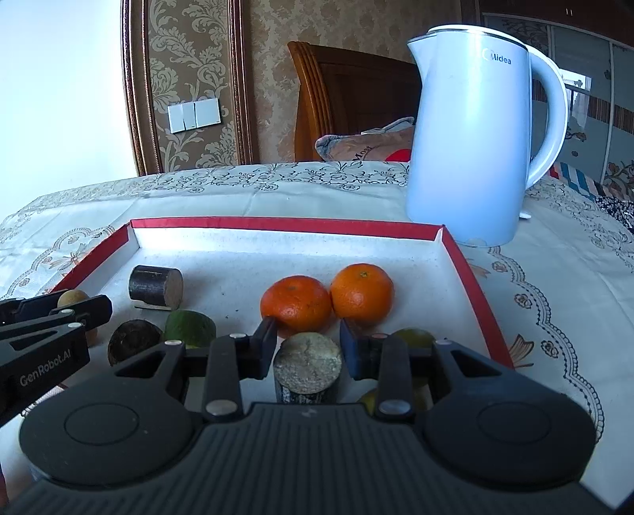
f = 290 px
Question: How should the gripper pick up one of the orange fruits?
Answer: It should close gently around the sides so the soft fruit isn't squashed or bruised.

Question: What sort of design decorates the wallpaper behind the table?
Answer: It has a swirling, leafy floral pattern.

Question: Tell me the distance from the viewpoint to the green fruit at column 190, row 326. I need it in m.
Answer: 0.155 m.

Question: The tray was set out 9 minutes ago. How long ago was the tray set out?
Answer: 9 minutes ago

Question: how far is the green fruit at column 190, row 326 from the surface at column 159, row 102 in real life
I need it in m.
Answer: 0.848 m.

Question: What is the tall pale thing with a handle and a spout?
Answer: It is a jug-style kettle.

